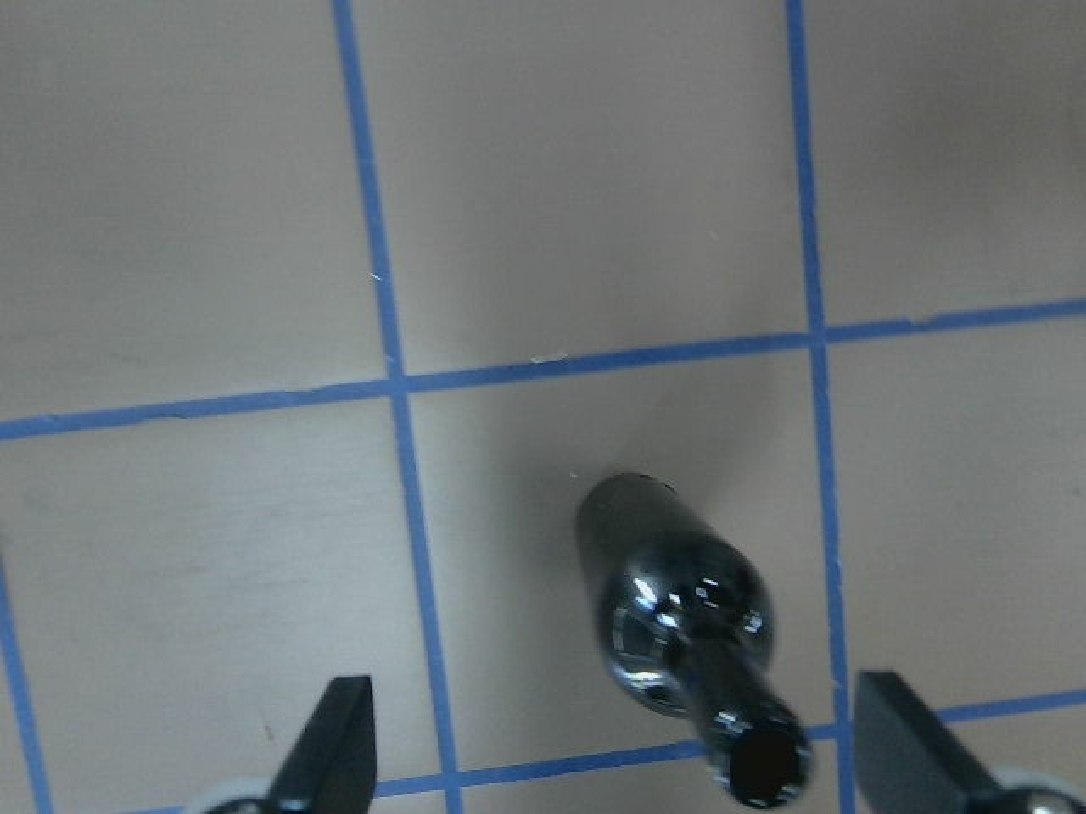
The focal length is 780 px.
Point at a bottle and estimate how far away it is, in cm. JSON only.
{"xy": [681, 602], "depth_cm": 29.4}
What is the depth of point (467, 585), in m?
0.459
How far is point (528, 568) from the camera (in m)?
0.460
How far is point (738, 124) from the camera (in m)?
0.435
